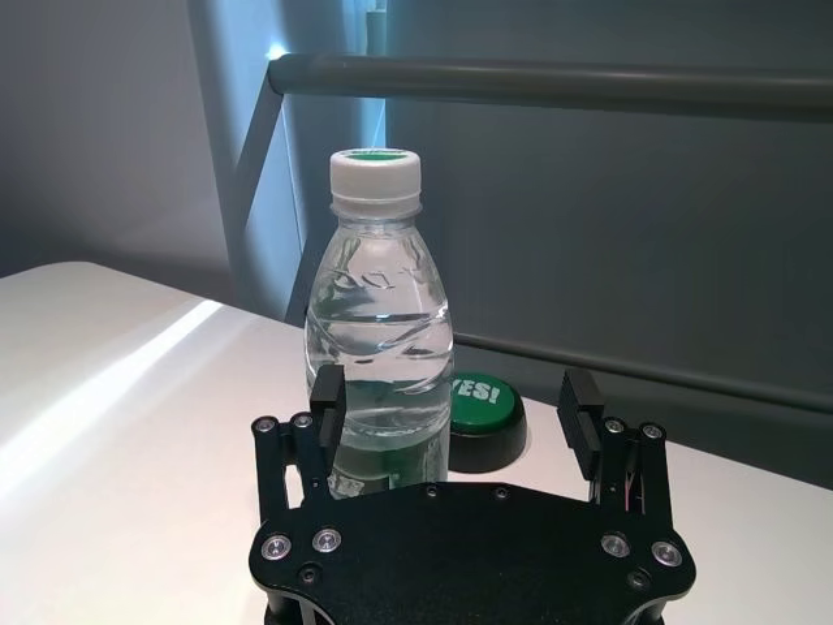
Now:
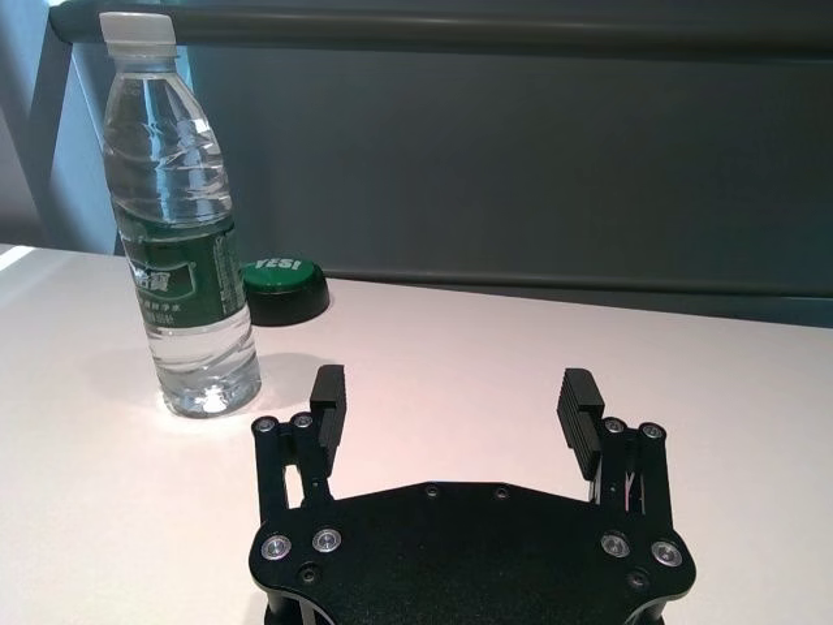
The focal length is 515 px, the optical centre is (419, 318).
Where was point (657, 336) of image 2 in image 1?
out of view
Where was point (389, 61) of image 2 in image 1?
[603, 110]
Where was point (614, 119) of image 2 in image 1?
out of view
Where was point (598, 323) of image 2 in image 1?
out of view
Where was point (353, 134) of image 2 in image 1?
[547, 187]
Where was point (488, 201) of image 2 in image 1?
[700, 276]
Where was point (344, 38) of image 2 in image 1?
[567, 95]
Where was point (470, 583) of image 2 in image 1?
on the gripper
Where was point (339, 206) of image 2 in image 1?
[518, 261]
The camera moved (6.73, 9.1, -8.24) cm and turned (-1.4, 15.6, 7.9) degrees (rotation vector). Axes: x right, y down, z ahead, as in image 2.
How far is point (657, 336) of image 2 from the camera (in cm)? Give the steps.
Match in image 1: out of view, so can't triangulate
Depth by eye ≈ 43.4 cm
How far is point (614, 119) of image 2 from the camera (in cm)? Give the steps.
Match in image 1: out of view, so can't triangulate
Depth by eye ≈ 87.9 cm
